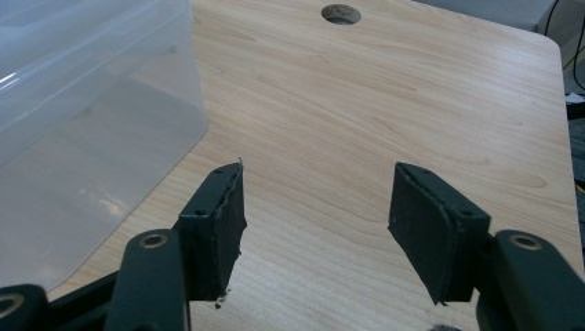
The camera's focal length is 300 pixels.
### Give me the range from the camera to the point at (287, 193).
Depth: 21.5 centimeters.

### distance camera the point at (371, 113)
Depth: 26.6 centimeters.

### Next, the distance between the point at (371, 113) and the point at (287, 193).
Roughly 11.2 centimeters.

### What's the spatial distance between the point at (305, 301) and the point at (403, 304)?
About 5.8 centimeters.

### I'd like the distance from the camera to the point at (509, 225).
Looks like 20.7 centimeters.

